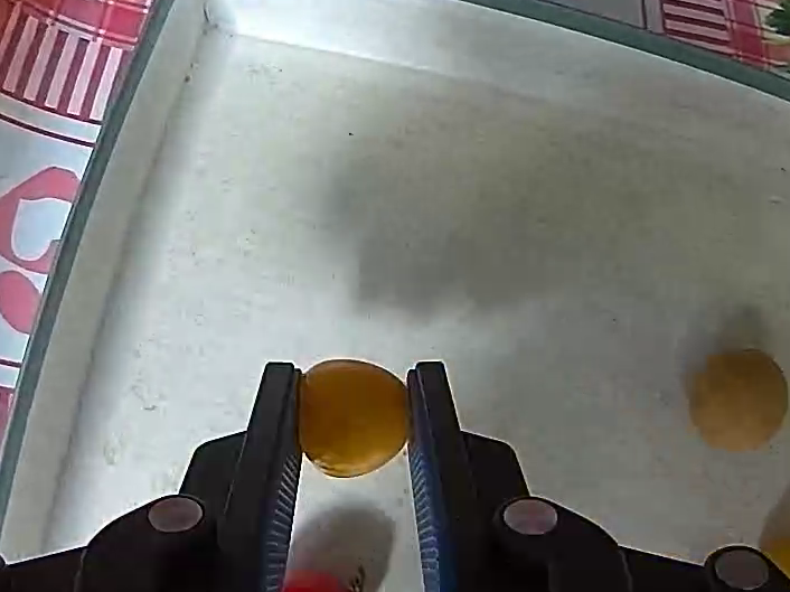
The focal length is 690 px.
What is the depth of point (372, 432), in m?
0.116
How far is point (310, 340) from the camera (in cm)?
16.4
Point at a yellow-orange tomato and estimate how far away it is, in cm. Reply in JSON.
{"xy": [353, 419], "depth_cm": 11.6}
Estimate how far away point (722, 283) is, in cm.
17.3
